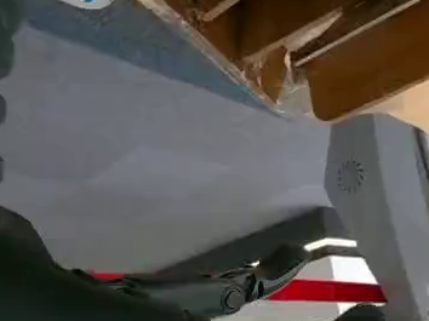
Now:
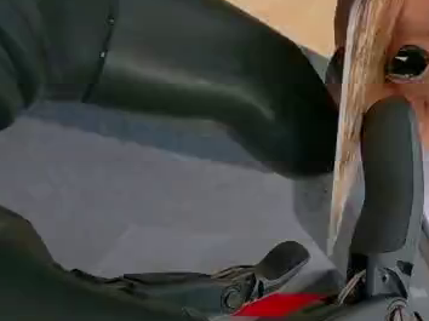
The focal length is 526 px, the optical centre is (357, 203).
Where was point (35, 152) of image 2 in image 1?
[63, 69]
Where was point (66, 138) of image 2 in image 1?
[97, 61]
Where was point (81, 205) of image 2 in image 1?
[97, 122]
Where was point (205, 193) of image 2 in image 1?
[221, 128]
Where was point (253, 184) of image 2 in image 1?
[270, 127]
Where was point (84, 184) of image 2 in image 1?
[105, 104]
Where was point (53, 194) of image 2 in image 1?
[72, 109]
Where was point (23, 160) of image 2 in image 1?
[49, 74]
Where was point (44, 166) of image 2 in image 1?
[69, 83]
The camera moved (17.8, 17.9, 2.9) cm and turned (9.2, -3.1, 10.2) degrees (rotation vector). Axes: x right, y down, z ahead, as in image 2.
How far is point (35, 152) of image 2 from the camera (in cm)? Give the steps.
Match in image 1: (63, 69)
Lens distortion: small
With the camera's turn undone = (63, 69) rotated by (-9.2, 3.1, -10.2) degrees = (94, 207)
Disparity in x = 94 - 35 = 59 px
Pixels from centre = 94 - 357 = -263 px
Depth = (focal length * move right - pixels from centre * move ahead) / disparity = (526 * 17.8 - (-263) * 2.9) / 59 = (9362.8 - (-762.7)) / 59 = 10125.5 / 59 = 171.6 cm
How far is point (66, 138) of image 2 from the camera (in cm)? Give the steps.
Match in image 1: (97, 61)
Lens distortion: small
With the camera's turn undone = (97, 61) rotated by (-9.2, 3.1, -10.2) degrees = (124, 194)
Disparity in x = 124 - 66 = 58 px
Pixels from centre = 124 - 357 = -233 px
Depth = (focal length * move right - pixels from centre * move ahead) / disparity = (526 * 17.8 - (-233) * 2.9) / 58 = (9362.8 - (-675.7)) / 58 = 10038.5 / 58 = 173.1 cm
